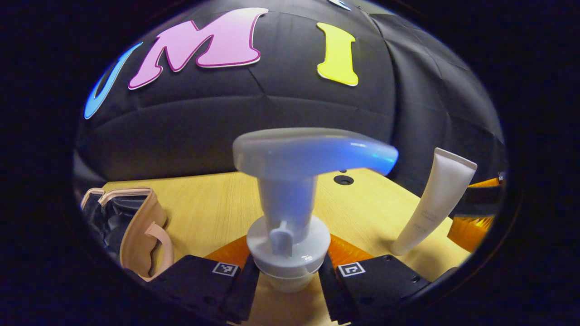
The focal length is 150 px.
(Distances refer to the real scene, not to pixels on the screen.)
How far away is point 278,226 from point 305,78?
0.382 m

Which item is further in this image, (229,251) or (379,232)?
(379,232)

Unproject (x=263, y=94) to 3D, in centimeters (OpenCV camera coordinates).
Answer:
(-7.0, -19.4, 30.6)

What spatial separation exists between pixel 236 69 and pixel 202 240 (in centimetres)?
39.1

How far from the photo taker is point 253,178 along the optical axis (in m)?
0.385

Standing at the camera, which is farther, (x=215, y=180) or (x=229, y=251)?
(x=215, y=180)

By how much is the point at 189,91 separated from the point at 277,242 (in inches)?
14.64

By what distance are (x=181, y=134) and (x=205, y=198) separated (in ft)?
0.640

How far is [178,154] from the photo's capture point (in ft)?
1.037

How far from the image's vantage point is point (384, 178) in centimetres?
38.3

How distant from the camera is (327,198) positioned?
303 mm

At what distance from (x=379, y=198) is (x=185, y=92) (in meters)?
0.532

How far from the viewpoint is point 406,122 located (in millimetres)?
470

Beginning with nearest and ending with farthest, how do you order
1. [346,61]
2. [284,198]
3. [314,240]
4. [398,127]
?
1. [284,198]
2. [314,240]
3. [346,61]
4. [398,127]

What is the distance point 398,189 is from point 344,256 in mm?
344

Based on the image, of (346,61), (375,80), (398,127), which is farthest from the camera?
(398,127)

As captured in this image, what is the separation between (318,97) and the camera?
1.165 ft

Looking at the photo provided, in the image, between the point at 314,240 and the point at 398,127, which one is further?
the point at 398,127

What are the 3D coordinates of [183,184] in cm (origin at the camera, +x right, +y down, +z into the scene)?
(-30.8, 6.0, 32.6)

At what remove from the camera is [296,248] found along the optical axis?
7.5cm

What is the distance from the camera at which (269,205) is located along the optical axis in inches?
2.55

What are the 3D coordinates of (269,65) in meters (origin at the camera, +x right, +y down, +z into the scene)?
(-0.056, -0.272, 0.266)

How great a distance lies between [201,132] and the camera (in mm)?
307
